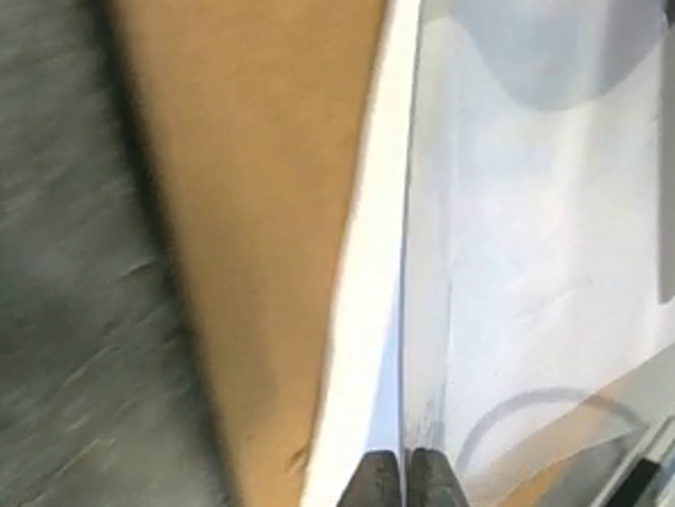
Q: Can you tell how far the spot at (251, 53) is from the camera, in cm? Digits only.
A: 13.0
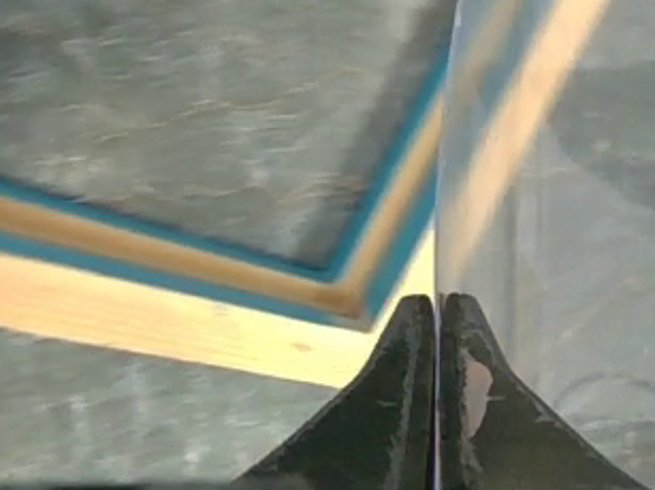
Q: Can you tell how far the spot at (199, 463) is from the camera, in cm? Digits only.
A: 23.8
